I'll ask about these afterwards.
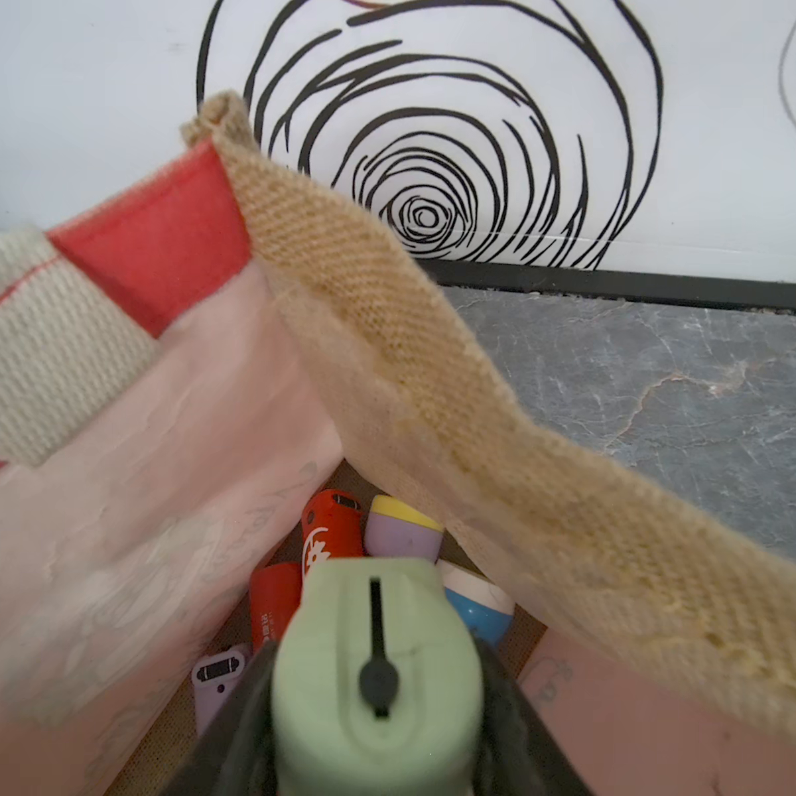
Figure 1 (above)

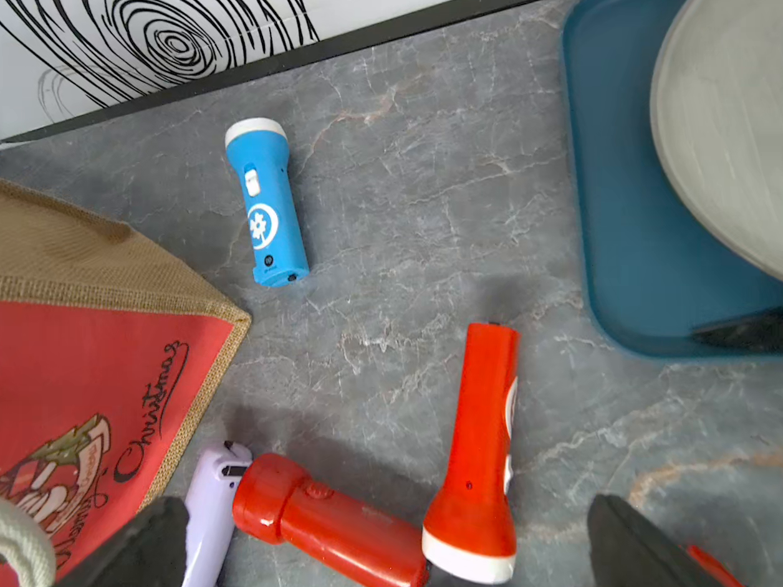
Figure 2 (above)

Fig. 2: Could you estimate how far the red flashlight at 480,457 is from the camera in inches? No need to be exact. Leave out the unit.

8

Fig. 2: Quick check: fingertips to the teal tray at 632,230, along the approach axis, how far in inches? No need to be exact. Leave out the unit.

6

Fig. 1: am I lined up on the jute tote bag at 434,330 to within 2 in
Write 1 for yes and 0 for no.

0

